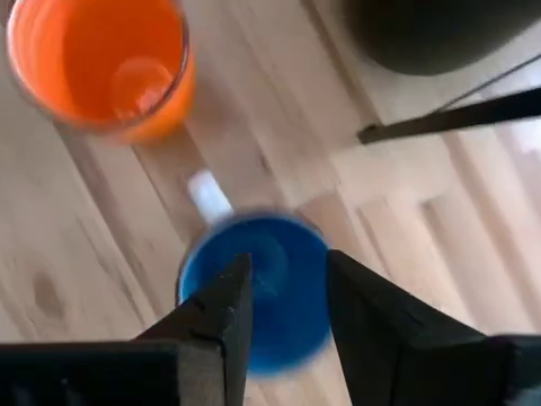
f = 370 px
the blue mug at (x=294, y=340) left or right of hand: Right
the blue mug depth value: 0.213 m
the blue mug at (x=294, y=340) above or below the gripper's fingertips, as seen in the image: Below
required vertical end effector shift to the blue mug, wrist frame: Down: 0.092 m
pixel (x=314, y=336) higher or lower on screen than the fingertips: Lower
